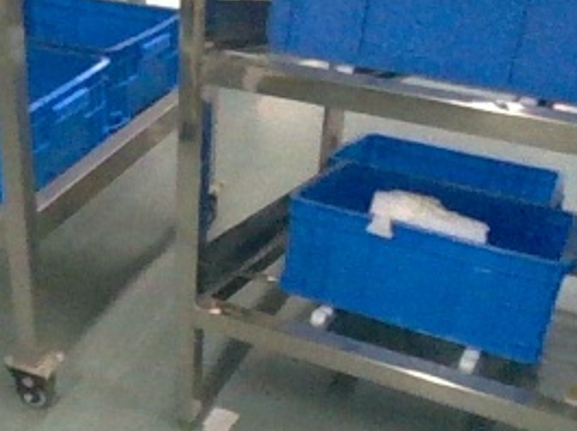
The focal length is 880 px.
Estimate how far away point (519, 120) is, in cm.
102.4
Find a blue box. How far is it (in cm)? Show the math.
Position in the image: (486, 297)
Edge pixels: (290, 213), (557, 291)
Span in pixels = sqrt((557 - 290)^2 + (291 - 213)^2) = 278 px
Actual span: about 40.6 cm
Depth = focal length * actual span / span in pixels = 880 * 40.6 / 278 = 128.5 cm
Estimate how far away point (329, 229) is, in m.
1.36
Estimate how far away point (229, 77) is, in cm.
118.5
